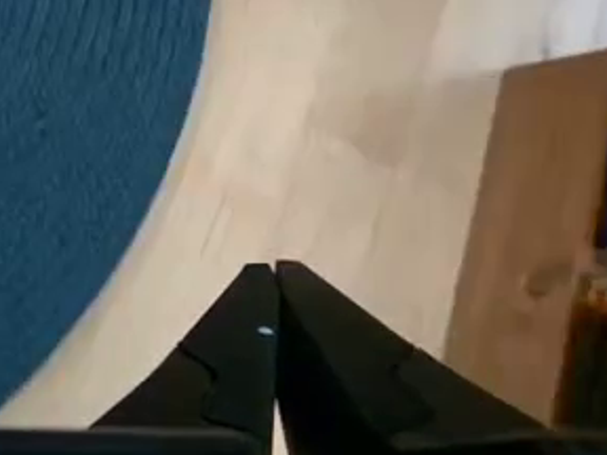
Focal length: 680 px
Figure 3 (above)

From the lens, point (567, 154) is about 0.28 metres away.
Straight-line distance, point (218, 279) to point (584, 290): 0.14 metres.
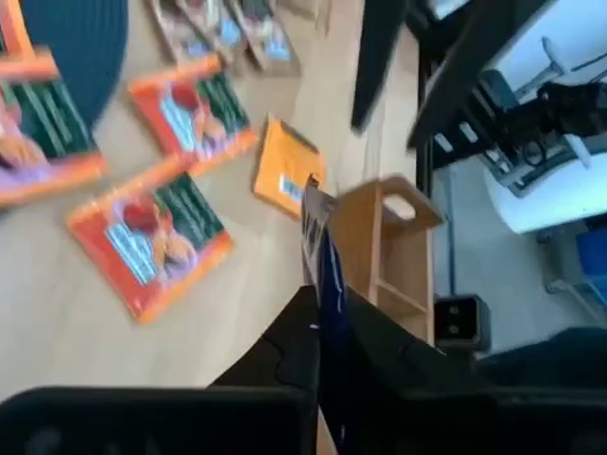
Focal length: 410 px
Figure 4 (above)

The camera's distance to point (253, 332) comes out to 0.25 metres.
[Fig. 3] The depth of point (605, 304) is 0.26 metres.
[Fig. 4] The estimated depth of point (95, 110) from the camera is 0.21 metres.
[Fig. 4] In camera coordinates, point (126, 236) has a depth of 0.21 metres.
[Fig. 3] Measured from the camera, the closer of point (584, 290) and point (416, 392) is point (416, 392).
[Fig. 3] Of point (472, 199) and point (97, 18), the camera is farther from point (472, 199).
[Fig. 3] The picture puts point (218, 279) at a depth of 0.22 metres.
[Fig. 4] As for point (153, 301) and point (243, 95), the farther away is point (243, 95).
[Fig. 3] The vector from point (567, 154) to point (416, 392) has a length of 0.23 metres.
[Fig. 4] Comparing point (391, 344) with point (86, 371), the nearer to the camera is point (391, 344).
